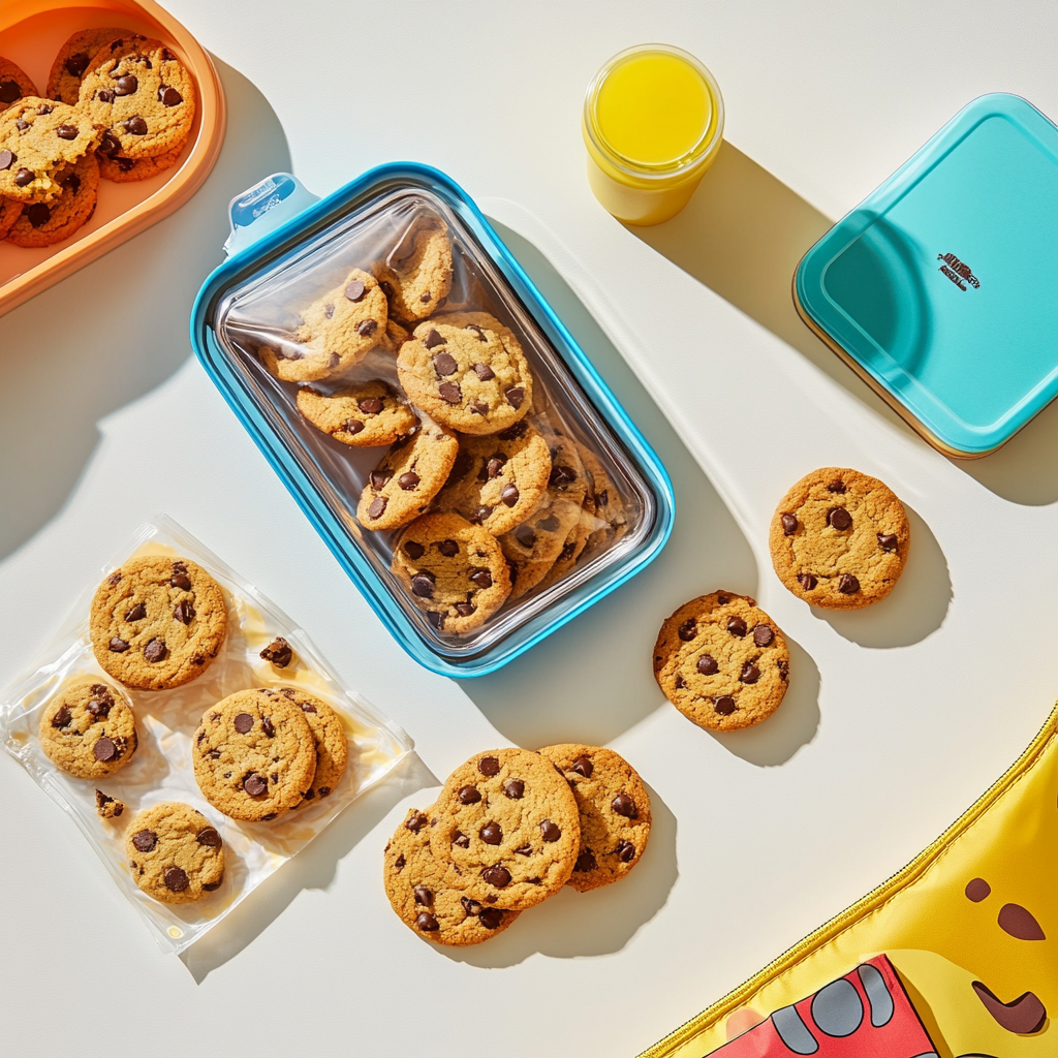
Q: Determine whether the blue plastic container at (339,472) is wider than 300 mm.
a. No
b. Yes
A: a. No
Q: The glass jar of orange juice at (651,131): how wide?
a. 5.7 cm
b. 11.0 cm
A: a. 5.7 cm
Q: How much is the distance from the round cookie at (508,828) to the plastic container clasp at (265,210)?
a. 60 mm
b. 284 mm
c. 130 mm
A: b. 284 mm
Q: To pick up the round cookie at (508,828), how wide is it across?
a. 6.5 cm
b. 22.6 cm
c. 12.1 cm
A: a. 6.5 cm
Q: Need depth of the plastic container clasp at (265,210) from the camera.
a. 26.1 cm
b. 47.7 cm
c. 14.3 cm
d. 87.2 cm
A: b. 47.7 cm
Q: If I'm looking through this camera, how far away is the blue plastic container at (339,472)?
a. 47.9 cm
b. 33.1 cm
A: a. 47.9 cm
